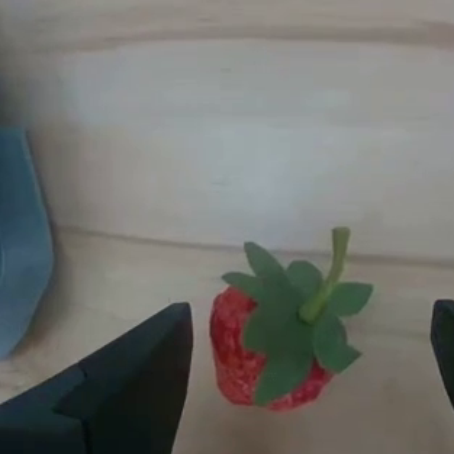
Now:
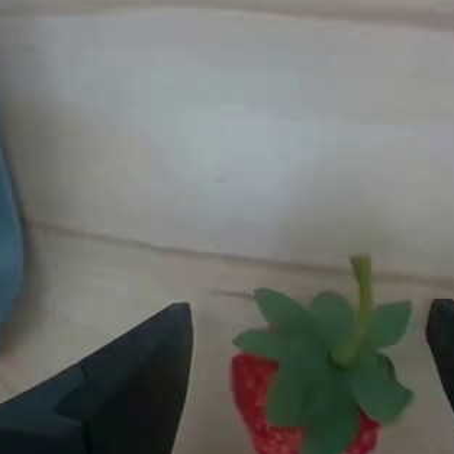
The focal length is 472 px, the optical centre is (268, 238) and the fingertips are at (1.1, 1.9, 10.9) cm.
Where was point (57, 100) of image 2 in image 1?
[82, 122]
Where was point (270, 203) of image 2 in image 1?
[264, 200]
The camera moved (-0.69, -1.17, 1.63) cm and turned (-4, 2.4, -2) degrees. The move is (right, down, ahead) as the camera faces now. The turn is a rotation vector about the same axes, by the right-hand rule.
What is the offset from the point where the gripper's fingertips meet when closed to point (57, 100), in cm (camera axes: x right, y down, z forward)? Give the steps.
In image 1: (82, 122)
Lens distortion: small
Without the rotation = (82, 122) rotated by (4, -2.4, 2) degrees = (60, 77)
Parallax in y = 77 - 100 = -23 px
Pixels from centre = 77 - 238 = -161 px
Depth = (focal length * move down - pixels from centre * move ahead) / parallax = (472 * (-1.17) - (-161) * 1.63) / (-23) = (-552.24 - (-262.43)) / (-23) = -289.81 / (-23) = 12.6 cm
Right of the camera = (x - centre x) * depth / focal length = (57 - 268) * 12.6 / 472 = -5.6 cm
Down from the camera = (y - centre y) * depth / focal length = (100 - 238) * 12.6 / 472 = -3.7 cm
Offset = (right, down, depth) - fingertips = (-5.6, -3.7, 12.6) - (1.1, 1.9, 10.9) = (-6.7, -5.6, 1.7) cm
Between the fingers? no
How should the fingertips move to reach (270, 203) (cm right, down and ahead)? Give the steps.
In image 1: (264, 200)
Lens distortion: small
Without the rotation = (264, 200) rotated by (4, -2.4, 2) degrees = (246, 166)
Parallax in y = 166 - 203 = -37 px
Pixels from centre = 166 - 238 = -72 px
Depth = (focal length * move down - pixels from centre * move ahead) / parallax = (472 * (-1.17) - (-72) * 1.63) / (-37) = (-552.24 - (-117.36)) / (-37) = -434.88 / (-37) = 11.8 cm
Right of the camera = (x - centre x) * depth / focal length = (270 - 268) * 11.8 / 472 = 0.1 cm
Down from the camera = (y - centre y) * depth / focal length = (203 - 238) * 11.8 / 472 = -0.9 cm
Offset = (right, down, depth) - fingertips = (0.1, -0.9, 11.8) - (1.1, 1.9, 10.9) = (-1.0, -2.8, 0.9) cm
Between the fingers? no
